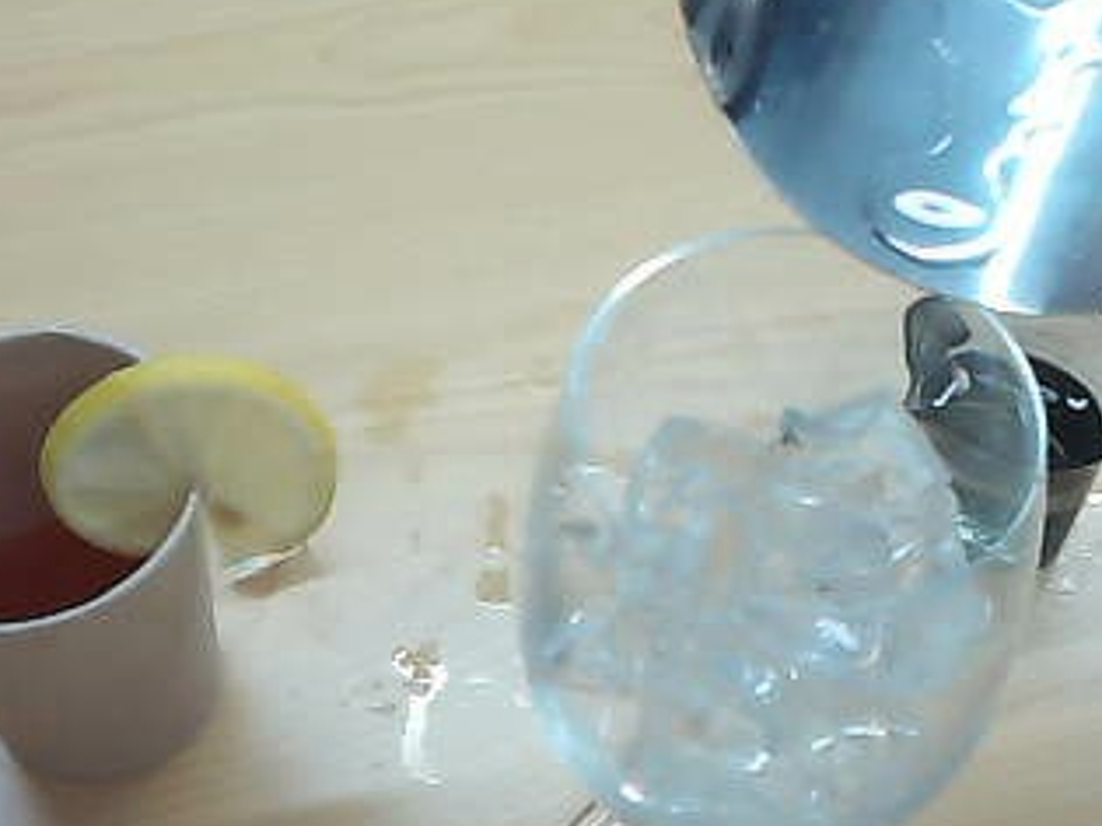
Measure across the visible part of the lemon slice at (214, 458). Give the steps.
Real span ≈ 5.8 cm
Edges: (44, 443), (337, 470)
Span in the image = √((337 − 44)² + (470 − 443)²) = 294 px
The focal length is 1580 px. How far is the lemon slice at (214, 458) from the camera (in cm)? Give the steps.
Distance = focal length × real span / span in the image = 1580 × 5.8 / 294 = 31.2 cm
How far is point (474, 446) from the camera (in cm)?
44.9
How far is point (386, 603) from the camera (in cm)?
41.7
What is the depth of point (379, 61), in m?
0.55
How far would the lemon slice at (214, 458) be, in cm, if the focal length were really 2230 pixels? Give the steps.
Distance = focal length × real span / span in the image = 2230 × 5.8 / 294 = 44.0 cm
